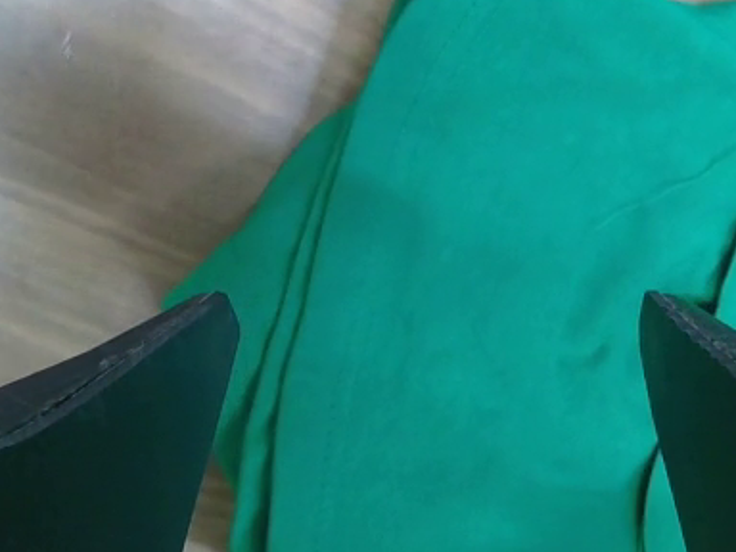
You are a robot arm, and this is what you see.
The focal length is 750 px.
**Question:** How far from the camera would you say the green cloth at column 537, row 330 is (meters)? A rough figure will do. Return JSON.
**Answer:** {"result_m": 0.22}

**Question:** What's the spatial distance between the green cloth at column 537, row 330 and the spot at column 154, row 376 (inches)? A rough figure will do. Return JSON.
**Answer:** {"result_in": 5}

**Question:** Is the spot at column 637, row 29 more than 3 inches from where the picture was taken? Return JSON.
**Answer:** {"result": true}

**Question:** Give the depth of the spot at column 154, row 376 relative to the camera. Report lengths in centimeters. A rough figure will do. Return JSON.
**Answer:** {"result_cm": 12}

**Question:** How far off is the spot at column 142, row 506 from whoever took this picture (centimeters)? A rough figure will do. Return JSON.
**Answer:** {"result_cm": 12}

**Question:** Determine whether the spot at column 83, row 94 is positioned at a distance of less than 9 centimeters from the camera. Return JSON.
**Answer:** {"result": false}

